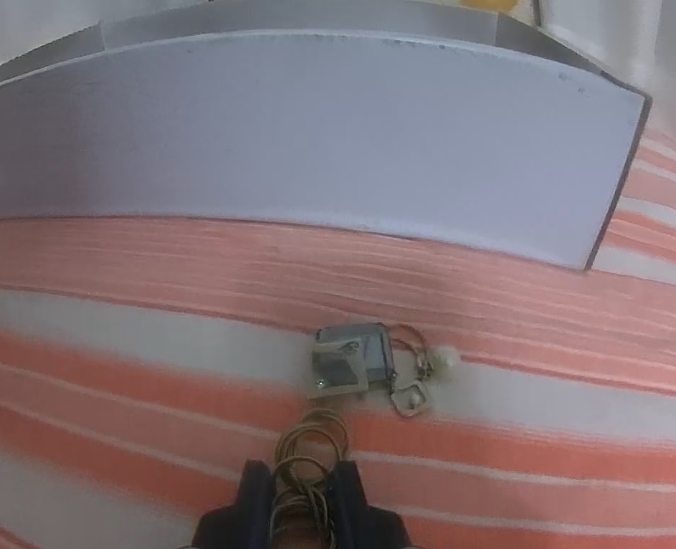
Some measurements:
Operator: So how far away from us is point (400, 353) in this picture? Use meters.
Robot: It's 0.160 meters away.
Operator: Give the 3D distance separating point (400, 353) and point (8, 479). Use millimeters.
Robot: About 152 millimeters apart.
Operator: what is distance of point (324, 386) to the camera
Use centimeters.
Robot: That's 14.5 centimeters.
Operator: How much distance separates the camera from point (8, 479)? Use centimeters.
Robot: Its depth is about 11.1 centimeters.
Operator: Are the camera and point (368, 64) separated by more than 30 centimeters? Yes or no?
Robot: no
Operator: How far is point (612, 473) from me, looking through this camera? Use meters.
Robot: Roughly 0.121 meters from the viewpoint.
